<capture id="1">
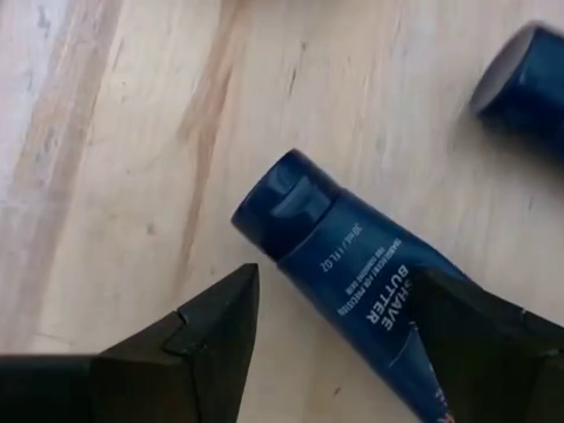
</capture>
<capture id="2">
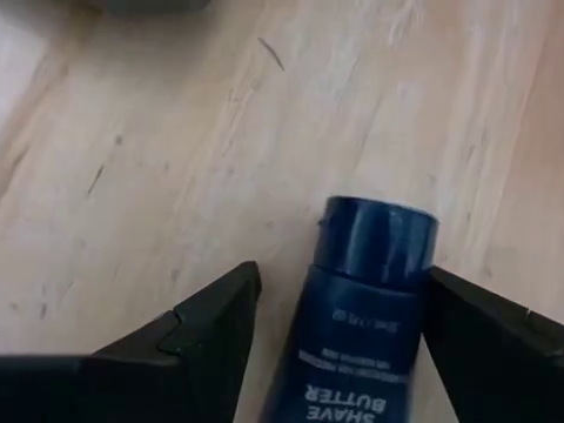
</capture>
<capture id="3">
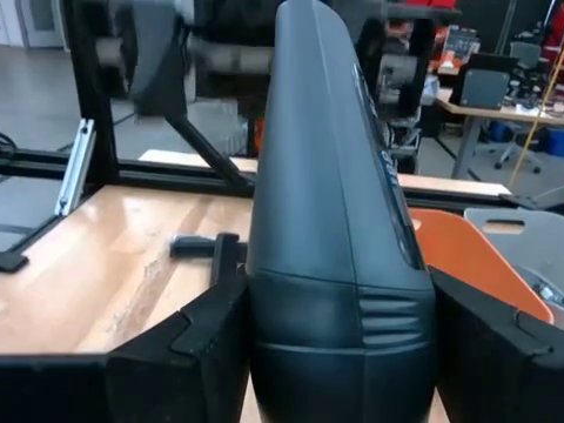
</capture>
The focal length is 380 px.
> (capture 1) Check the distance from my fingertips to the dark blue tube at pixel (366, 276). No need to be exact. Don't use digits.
Twenty-one millimetres
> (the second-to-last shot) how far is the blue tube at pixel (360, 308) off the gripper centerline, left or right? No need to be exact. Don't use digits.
Three millimetres right
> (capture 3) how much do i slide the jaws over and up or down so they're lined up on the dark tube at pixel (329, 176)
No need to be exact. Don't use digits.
Three millimetres left and thirty-four millimetres up
